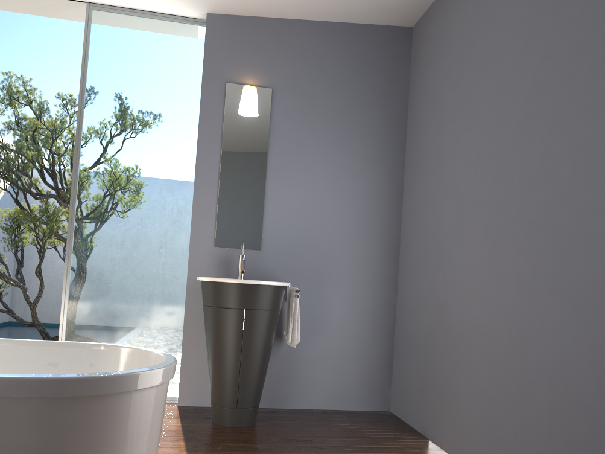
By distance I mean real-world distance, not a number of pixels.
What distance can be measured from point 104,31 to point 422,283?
3.07 m

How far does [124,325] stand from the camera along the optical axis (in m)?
4.01

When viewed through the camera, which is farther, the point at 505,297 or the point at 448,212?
the point at 448,212

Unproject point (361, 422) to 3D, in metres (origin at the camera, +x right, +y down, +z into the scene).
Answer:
(0.42, 1.41, 3.78)

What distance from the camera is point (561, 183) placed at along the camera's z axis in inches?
94.6

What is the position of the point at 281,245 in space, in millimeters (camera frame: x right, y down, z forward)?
(-160, 145, 4166)

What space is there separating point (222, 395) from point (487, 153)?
2.22 meters

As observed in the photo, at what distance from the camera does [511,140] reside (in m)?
2.85

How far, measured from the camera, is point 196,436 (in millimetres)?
3181

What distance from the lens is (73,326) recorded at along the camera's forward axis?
3945mm

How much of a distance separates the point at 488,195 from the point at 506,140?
32 cm

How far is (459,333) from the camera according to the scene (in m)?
3.19

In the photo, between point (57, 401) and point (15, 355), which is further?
point (15, 355)

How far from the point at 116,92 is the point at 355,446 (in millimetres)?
3104

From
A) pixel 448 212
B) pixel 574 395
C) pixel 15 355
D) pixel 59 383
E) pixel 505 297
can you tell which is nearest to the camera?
pixel 59 383

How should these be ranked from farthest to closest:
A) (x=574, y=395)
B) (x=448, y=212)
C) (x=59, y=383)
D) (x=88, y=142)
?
(x=88, y=142) → (x=448, y=212) → (x=574, y=395) → (x=59, y=383)

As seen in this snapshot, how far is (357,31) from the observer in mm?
4442

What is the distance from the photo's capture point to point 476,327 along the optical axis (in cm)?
299

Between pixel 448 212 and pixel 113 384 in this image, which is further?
pixel 448 212

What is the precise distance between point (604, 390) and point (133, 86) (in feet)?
12.2

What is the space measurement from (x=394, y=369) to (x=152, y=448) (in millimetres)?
2655

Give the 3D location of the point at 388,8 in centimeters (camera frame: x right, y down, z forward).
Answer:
(66, -167, 422)

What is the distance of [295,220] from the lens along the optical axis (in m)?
4.20
